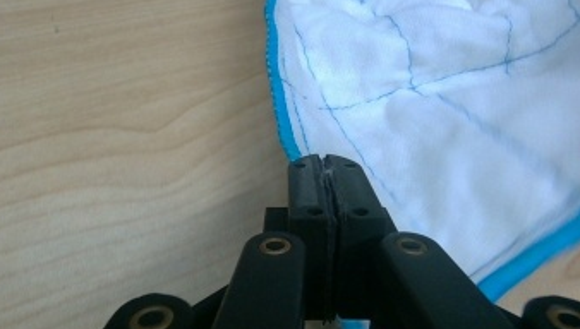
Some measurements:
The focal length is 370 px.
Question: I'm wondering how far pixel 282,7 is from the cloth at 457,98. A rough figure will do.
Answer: 0.09 meters.

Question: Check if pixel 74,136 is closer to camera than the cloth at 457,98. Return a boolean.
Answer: True

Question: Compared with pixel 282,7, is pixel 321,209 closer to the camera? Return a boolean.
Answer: True

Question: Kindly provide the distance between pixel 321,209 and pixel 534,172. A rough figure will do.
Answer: 0.12 meters.

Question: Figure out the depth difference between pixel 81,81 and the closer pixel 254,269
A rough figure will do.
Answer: 0.09 meters.

